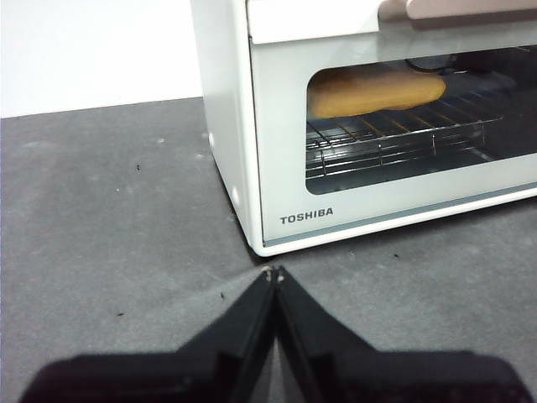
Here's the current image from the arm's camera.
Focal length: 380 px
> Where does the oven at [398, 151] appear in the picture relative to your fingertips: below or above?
Above
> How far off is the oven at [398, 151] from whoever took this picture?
39.0 centimetres
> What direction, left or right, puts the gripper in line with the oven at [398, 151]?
Right
